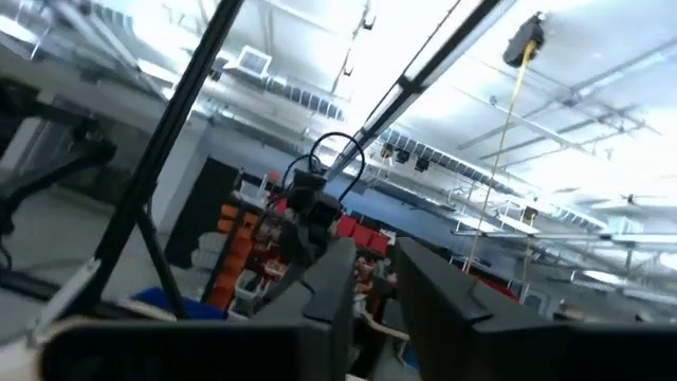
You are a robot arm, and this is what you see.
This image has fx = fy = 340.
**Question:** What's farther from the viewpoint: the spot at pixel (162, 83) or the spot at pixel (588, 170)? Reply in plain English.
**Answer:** Seen from the camera, of the spot at pixel (162, 83) and the spot at pixel (588, 170) the further one is the spot at pixel (162, 83).

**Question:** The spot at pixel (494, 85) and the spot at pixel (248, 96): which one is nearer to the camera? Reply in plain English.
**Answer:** In this photo, of the spot at pixel (494, 85) and the spot at pixel (248, 96), the one closer to the camera is the spot at pixel (494, 85).

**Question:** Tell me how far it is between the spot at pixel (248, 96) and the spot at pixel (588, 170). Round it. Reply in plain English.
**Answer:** The actual distance between the spot at pixel (248, 96) and the spot at pixel (588, 170) is close to 411 cm.

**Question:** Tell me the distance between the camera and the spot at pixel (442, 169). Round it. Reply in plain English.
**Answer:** Measured from the camera, the spot at pixel (442, 169) is 474 cm away.

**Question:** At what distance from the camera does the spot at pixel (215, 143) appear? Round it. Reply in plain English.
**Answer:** The scene depth at the spot at pixel (215, 143) is 488 cm.

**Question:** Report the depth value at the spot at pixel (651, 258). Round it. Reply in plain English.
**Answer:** From the viewpoint of this photo, the spot at pixel (651, 258) is 477 cm away.

